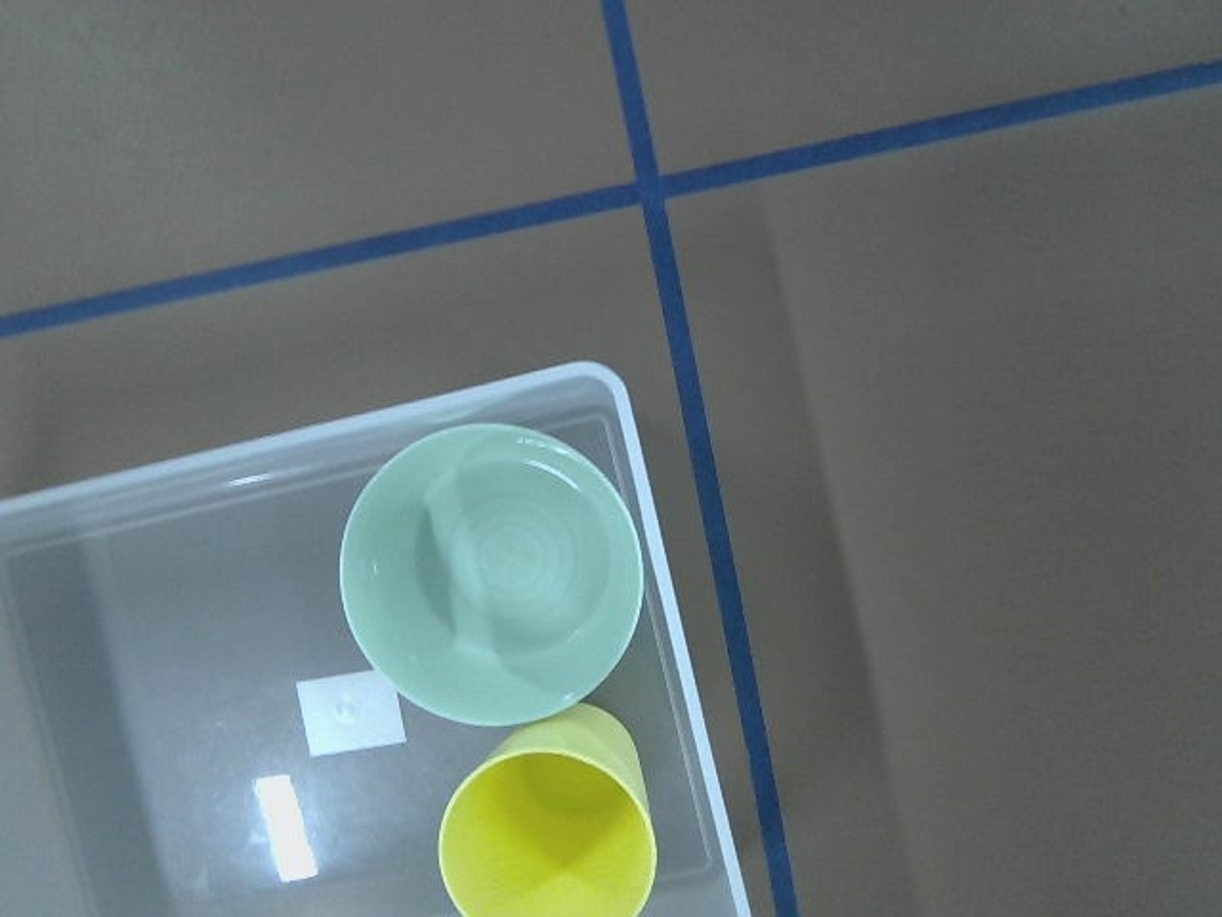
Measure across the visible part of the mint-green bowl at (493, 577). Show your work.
Actual span ≈ 12.0 cm
Opposite edges: (340, 575), (642, 575)
Span in the image = 642 - 340 = 302 px
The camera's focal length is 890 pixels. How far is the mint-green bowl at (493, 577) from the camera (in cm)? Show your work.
Distance = focal length * actual span / span in the image = 890 * 12.0 / 302 = 35.4 cm
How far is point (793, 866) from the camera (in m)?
0.39
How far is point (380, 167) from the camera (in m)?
0.38
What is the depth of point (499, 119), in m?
0.38
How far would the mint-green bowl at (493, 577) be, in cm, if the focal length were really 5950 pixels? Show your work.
Distance = focal length * actual span / span in the image = 5950 * 12.0 / 302 = 236.4 cm
